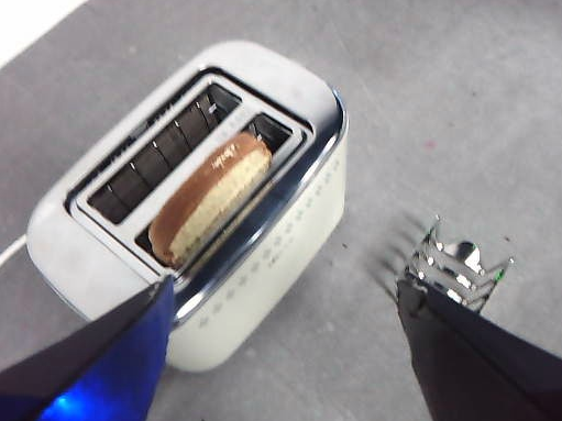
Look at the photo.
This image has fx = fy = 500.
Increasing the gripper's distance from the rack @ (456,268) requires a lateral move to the left.
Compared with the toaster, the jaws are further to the right in the image.
